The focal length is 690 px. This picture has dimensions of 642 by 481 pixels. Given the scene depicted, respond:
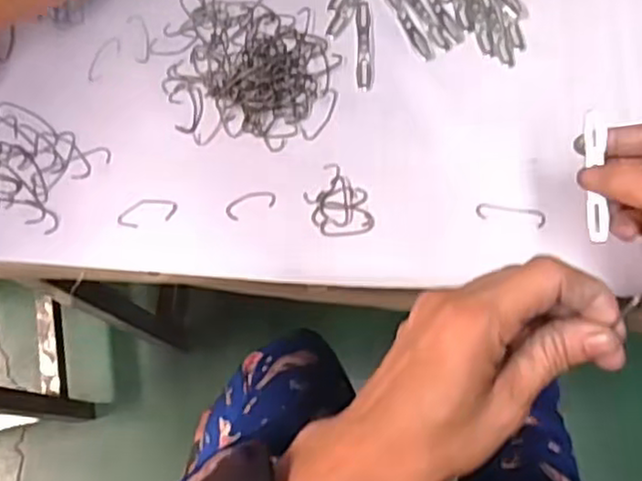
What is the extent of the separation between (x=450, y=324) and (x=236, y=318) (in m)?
0.905

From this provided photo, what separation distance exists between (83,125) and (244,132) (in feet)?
0.368

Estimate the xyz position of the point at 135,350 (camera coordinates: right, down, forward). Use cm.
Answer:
(-31.7, 18.7, 118.2)

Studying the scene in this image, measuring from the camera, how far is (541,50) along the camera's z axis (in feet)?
1.562

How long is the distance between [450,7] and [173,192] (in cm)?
23.6

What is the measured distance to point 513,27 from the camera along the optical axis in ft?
1.575

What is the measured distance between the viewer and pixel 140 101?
470 millimetres

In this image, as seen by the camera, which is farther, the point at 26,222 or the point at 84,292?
the point at 84,292

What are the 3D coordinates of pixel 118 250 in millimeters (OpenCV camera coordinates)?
(-132, 6, 443)

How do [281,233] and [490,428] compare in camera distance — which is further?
[281,233]

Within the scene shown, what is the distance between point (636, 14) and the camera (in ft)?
1.593

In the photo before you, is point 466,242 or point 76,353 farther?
point 76,353

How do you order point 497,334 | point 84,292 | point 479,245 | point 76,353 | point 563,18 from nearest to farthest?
point 497,334 → point 479,245 → point 563,18 → point 84,292 → point 76,353

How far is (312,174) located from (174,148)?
0.314ft

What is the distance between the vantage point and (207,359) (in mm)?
1157

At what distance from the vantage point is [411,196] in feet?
1.476

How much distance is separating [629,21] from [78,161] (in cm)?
39.9

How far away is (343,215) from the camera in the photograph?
1.465 feet

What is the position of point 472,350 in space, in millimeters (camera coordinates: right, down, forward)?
(57, 41, 263)

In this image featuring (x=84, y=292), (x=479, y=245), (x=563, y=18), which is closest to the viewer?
(x=479, y=245)

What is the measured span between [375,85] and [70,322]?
81.6 cm

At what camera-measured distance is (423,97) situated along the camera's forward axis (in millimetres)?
470

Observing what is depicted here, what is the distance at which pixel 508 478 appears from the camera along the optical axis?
68.6 cm
